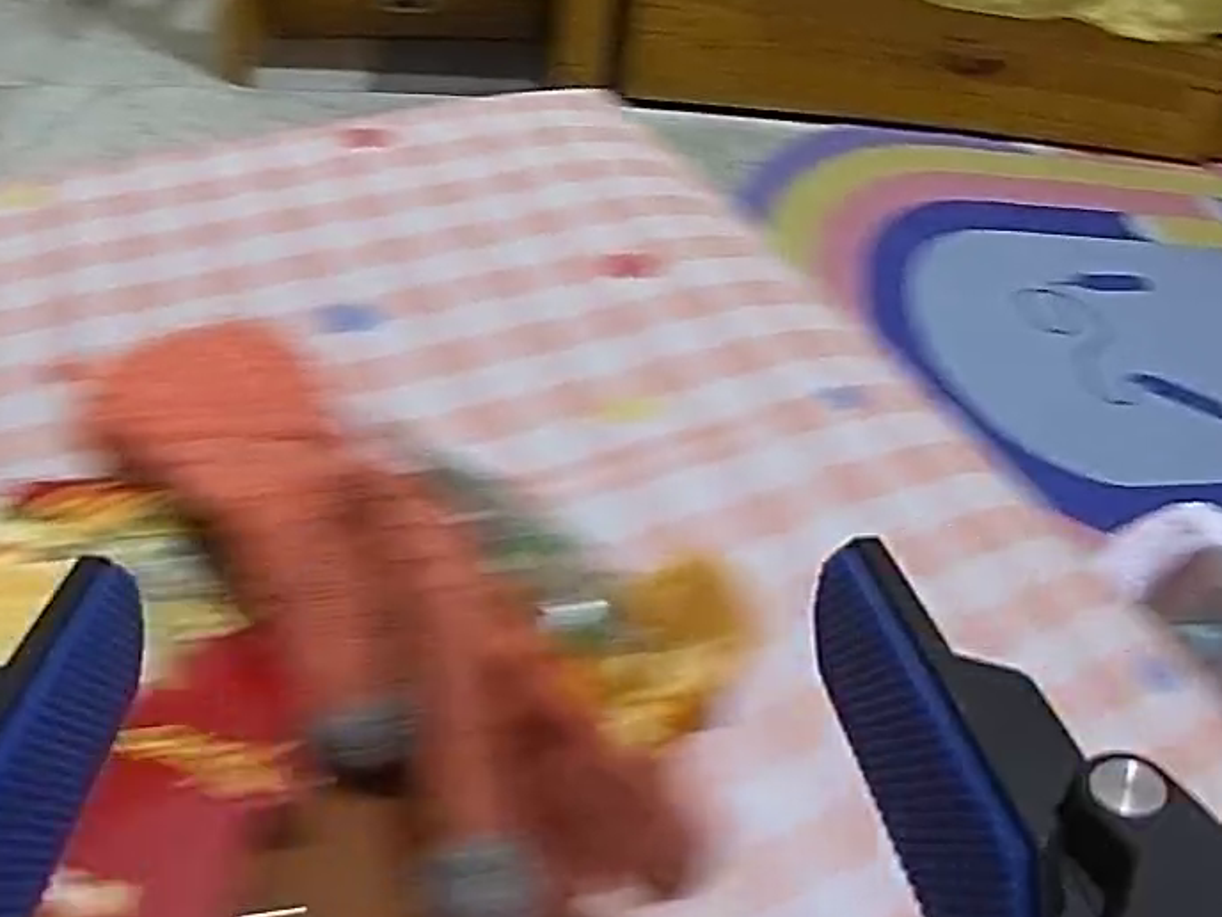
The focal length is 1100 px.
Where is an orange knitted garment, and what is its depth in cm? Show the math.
Pixel: (405, 649)
Endpoints: (298, 692), (484, 564)
Size in the image = √((484 - 298)² + (692 - 564)²) = 226 px
Physical size ≈ 4.2 cm
Depth = focal length · physical size / size in the image = 1100 · 4.2 / 226 = 20.4 cm
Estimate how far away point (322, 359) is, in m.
0.328
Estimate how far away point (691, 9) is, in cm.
130.6
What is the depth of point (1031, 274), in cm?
112.8
